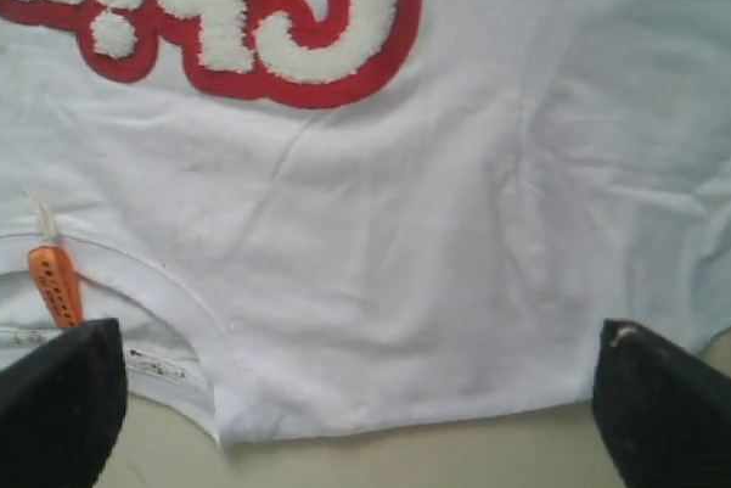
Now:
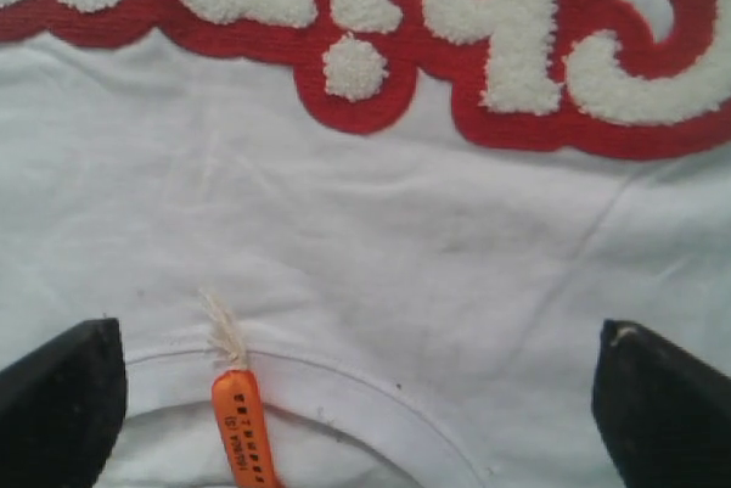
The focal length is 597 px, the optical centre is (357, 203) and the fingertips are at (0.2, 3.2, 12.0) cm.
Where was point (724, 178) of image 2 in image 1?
[370, 124]
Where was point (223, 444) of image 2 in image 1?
[42, 297]
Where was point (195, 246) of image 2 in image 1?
[22, 159]
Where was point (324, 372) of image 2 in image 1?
[112, 253]
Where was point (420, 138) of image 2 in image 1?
[165, 86]
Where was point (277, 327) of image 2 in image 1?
[80, 220]
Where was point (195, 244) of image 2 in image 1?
[22, 158]
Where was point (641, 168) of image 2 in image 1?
[314, 115]
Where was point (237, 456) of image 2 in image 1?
[53, 306]
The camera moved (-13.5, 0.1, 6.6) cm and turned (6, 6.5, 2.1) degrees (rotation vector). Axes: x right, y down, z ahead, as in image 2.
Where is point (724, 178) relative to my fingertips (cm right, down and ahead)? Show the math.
Same point in image 1: (370, 124)
Lens distortion: small
Corrected for the turn = (370, 124) rotated by (-6, -6.5, -2.1) degrees = (300, 188)
Disparity in x = 300 − 724 = -424 px
Pixels from centre = 300 − 357 = -57 px
Depth = (focal length × move right − pixels from centre × move ahead) ÷ disparity = (597 × (-13.5) − (-57) × 6.6) ÷ (-424) = (-8059.5 − (-376.2)) ÷ (-424) = -7683.3 ÷ (-424) = 18.1 cm
Right of the camera = (x − centre x) × depth ÷ focal length = (724 − 357) × 18.1 ÷ 597 = 11.1 cm
Down from the camera = (y − centre y) × depth ÷ focal length = (178 − 203) × 18.1 ÷ 597 = -0.8 cm
Offset = (right, down, depth) − fingertips = (11.1, -0.8, 18.1) − (0.2, 3.2, 12.0) = (10.9, -4.0, 6.1) cm
Between the fingers? no
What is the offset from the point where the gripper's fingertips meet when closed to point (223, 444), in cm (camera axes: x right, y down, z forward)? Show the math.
Same point in image 1: (42, 297)
Lens distortion: small
Corrected for the turn = (42, 297) rotated by (-6, -6.5, -2.1) degrees = (-55, 386)
Disparity in x = -55 − 223 = -278 px
Pixels from centre = -55 − 357 = -412 px
Depth = (focal length × move right − pixels from centre × move ahead) ÷ disparity = (597 × (-13.5) − (-412) × 6.6) ÷ (-278) = (-8059.5 − (-2719.2)) ÷ (-278) = -5340.3 ÷ (-278) = 19.2 cm
Right of the camera = (x − centre x) × depth ÷ focal length = (223 − 357) × 19.2 ÷ 597 = -4.3 cm
Down from the camera = (y − centre y) × depth ÷ focal length = (444 − 203) × 19.2 ÷ 597 = 7.8 cm
Offset = (right, down, depth) − fingertips = (-4.3, 7.8, 19.2) − (0.2, 3.2, 12.0) = (-4.5, 4.6, 7.2) cm
Between the fingers? no
